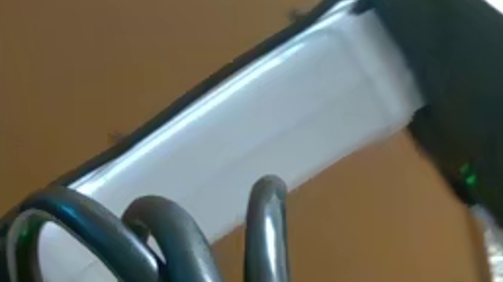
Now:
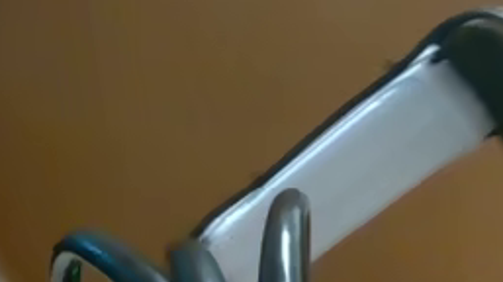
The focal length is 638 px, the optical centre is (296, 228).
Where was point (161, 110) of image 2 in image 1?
[33, 65]
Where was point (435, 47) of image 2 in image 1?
out of view
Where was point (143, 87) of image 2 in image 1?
[14, 36]
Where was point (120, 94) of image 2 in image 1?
out of view
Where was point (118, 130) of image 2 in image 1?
out of view
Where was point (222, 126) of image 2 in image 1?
[102, 91]
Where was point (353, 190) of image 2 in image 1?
[239, 162]
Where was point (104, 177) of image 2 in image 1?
out of view
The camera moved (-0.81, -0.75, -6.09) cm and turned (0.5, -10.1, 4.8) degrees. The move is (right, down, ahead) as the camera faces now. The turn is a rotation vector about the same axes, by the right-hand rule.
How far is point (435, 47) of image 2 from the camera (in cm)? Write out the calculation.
Same point in image 1: out of view, so can't triangulate
Estimated depth ≈ 34.2 cm
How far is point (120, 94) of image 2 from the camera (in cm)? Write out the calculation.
Same point in image 1: out of view, so can't triangulate
Estimated depth ≈ 89.0 cm
